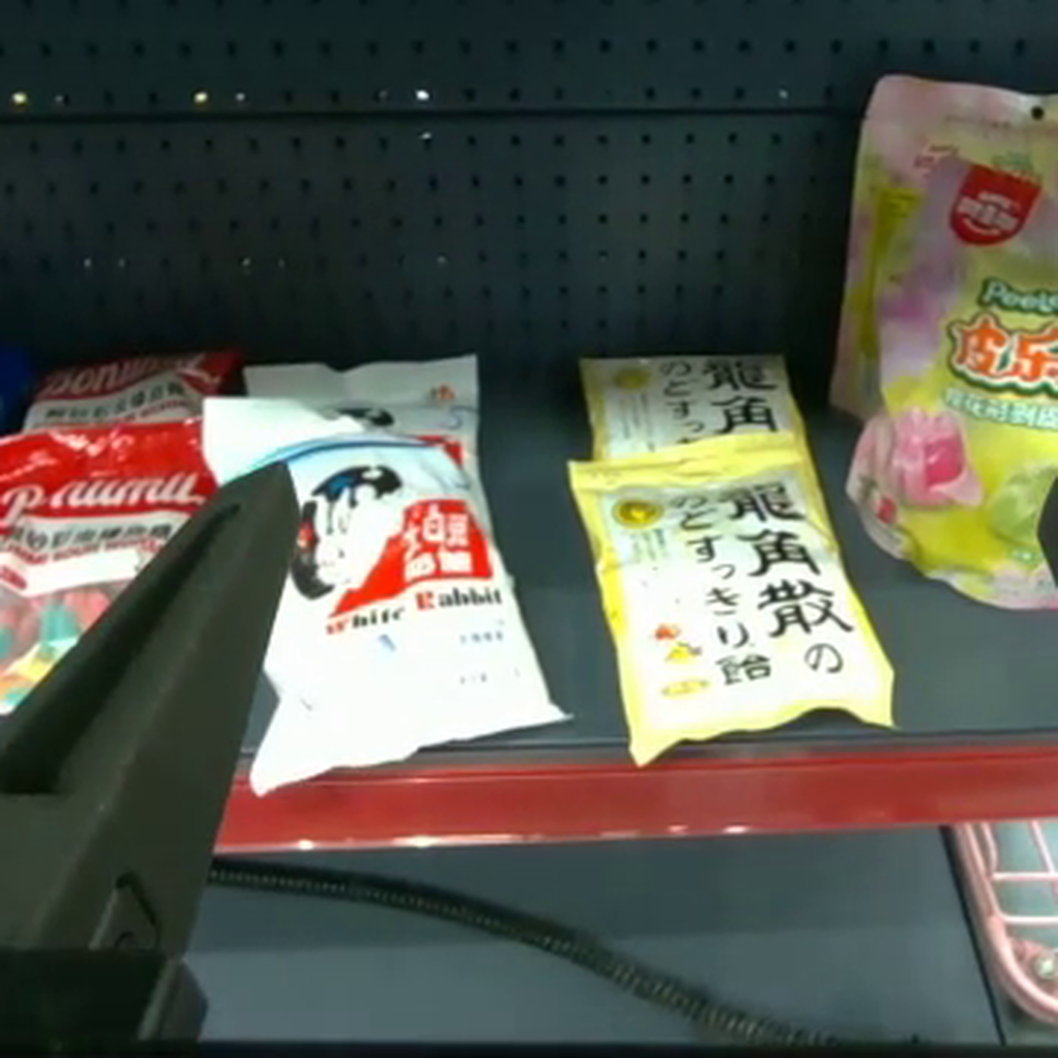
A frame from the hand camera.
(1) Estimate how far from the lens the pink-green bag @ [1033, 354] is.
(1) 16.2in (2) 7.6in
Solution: 1
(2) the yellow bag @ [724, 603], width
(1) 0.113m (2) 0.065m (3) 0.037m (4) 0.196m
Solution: 1
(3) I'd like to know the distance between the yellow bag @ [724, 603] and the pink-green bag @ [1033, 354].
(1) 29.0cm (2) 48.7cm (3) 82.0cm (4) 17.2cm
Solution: 4
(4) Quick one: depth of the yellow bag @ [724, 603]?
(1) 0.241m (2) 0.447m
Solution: 2
